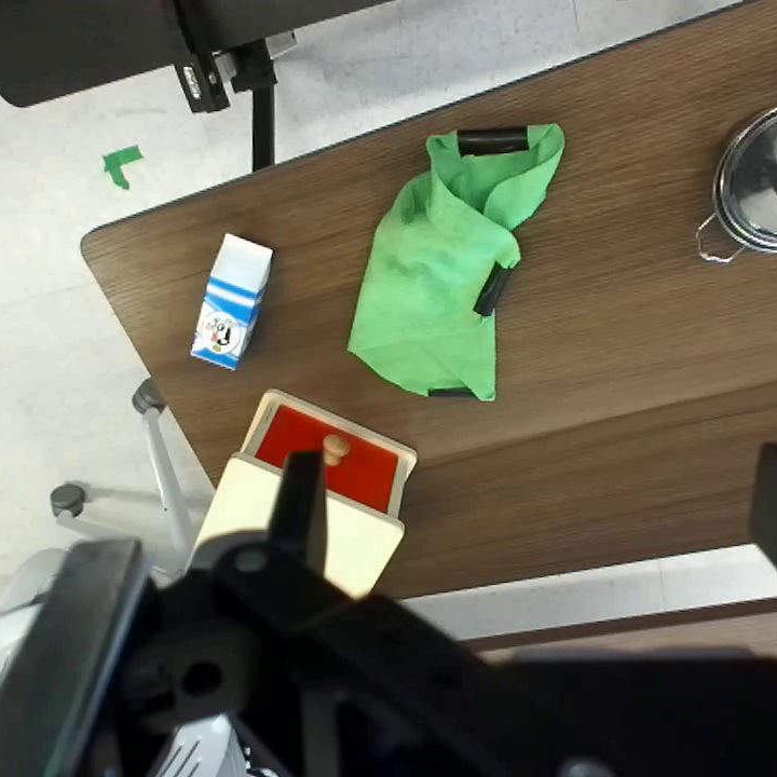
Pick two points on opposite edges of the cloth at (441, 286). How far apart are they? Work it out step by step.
Real size ≈ 20.6 cm
Edge pixels: (413, 392), (478, 155)
Apparent size = √((478 − 413)² + (392 − 155)²) = 246 px
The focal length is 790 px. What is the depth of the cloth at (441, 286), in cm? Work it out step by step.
Distance from the camera = focal length × real size / apparent size = 790 × 20.6 / 246 = 66.2 cm
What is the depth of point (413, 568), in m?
0.79
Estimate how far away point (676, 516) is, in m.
0.71
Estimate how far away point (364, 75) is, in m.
1.20
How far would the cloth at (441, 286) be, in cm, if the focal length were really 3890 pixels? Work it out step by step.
Distance from the camera = focal length × real size / apparent size = 3890 × 20.6 / 246 = 325.7 cm
